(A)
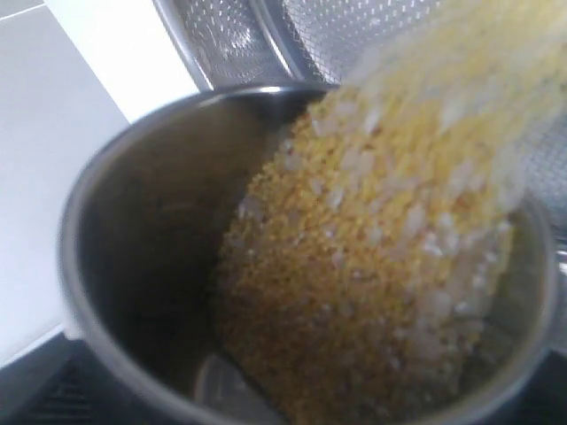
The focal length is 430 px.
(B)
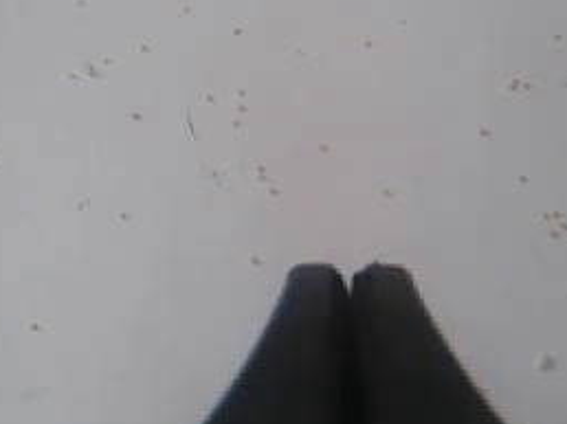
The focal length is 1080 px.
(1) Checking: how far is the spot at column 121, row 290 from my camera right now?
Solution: 298 millimeters.
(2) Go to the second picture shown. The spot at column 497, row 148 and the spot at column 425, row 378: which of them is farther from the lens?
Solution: I think the spot at column 497, row 148.
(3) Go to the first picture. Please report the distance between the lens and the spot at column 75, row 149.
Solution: 840 millimeters.
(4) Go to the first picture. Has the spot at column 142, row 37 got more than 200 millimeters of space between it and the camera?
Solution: yes
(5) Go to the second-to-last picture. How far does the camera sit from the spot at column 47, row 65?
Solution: Roughly 837 millimeters from the viewpoint.
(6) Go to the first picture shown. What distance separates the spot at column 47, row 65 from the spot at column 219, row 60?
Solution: Estimated: 815 millimeters.
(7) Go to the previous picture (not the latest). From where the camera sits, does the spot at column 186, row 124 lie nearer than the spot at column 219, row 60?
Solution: yes
